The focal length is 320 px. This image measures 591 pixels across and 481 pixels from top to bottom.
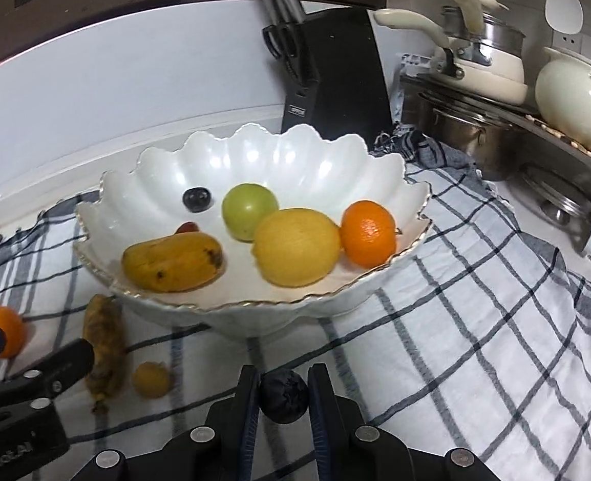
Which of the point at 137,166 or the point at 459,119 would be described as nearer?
the point at 137,166

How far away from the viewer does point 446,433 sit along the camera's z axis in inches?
5.72

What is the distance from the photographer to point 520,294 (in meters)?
0.238

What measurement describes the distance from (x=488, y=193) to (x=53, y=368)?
470 mm

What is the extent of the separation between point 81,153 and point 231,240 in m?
0.316

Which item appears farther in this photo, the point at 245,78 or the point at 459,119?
the point at 245,78

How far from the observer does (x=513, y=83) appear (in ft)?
1.176

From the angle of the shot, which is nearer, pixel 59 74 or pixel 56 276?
pixel 56 276

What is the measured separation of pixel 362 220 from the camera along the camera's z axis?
0.210 m

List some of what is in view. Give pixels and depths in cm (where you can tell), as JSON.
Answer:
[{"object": "black knife block", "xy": [329, 72], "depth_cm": 37.2}, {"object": "grey-and-white checked cloth", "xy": [508, 348], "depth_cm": 19.3}, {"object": "cream kettle", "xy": [580, 102]}]

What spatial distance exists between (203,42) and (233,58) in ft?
0.178

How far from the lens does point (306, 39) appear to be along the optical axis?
33.3 cm

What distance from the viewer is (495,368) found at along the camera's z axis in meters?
0.180

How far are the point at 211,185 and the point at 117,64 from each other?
24.8 cm

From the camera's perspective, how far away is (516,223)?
32.4 cm

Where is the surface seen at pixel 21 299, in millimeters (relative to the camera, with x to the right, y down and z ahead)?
(-273, 45, 224)

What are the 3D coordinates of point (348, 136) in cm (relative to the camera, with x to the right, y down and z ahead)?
(5.8, -11.5, 33.1)

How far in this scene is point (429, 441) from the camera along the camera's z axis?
142mm
